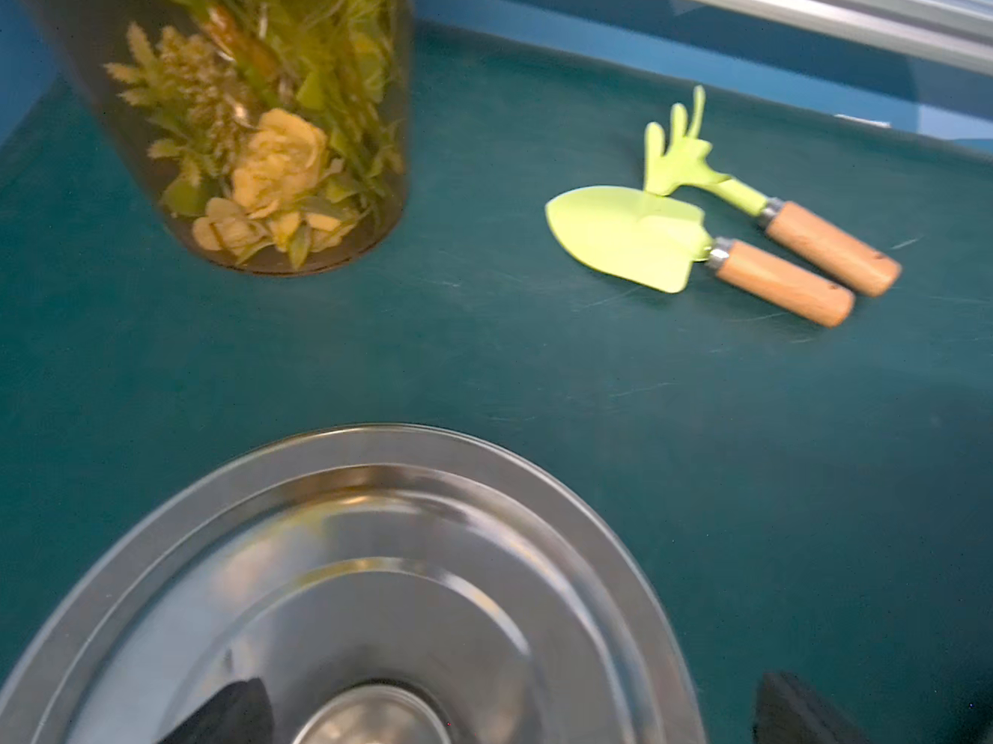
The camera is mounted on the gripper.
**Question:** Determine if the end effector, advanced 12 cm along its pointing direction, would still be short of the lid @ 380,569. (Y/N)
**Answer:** N

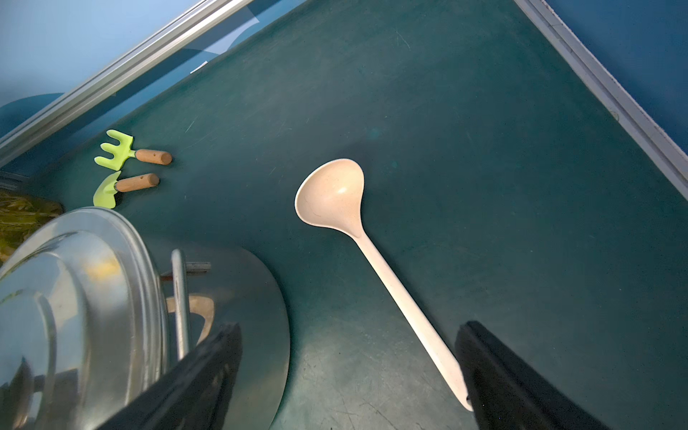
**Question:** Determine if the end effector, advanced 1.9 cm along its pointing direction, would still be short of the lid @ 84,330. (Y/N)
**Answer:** Y

